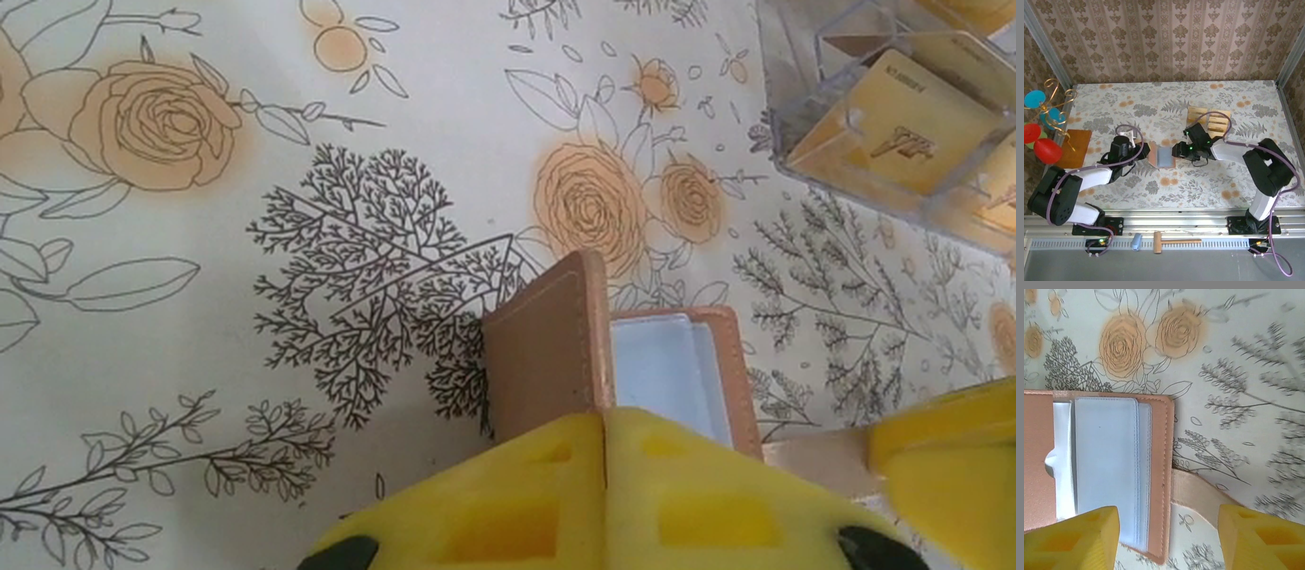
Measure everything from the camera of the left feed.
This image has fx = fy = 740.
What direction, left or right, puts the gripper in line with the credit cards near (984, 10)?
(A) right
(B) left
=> (A) right
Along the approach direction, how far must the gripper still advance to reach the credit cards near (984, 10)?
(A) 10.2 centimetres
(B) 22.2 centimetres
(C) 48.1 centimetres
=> (B) 22.2 centimetres
